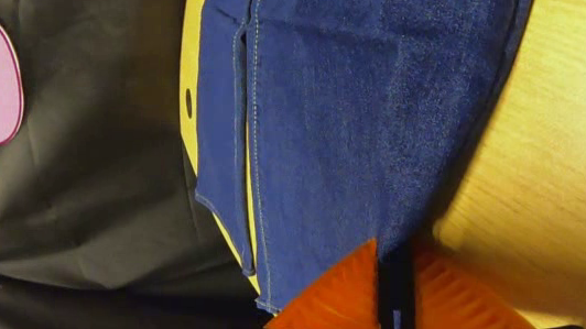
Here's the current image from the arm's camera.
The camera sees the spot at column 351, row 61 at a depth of 0.145 m.
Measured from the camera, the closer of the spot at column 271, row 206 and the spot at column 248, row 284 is the spot at column 271, row 206.
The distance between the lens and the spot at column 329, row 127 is 0.171 m.
